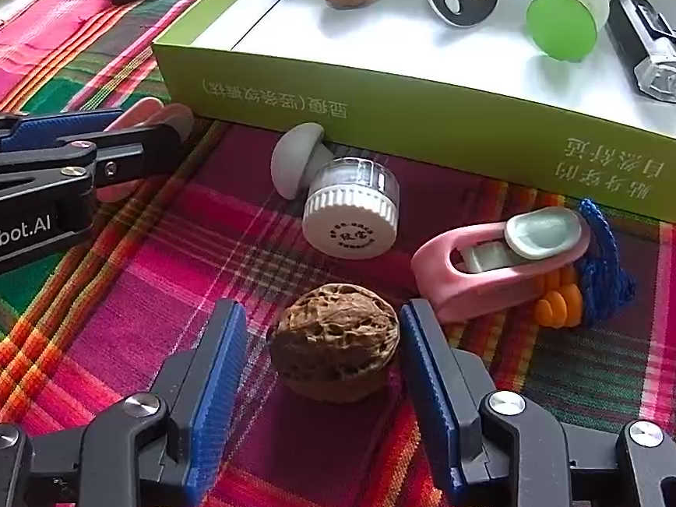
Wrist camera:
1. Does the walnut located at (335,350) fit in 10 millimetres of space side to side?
no
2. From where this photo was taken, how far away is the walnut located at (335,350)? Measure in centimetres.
10.1
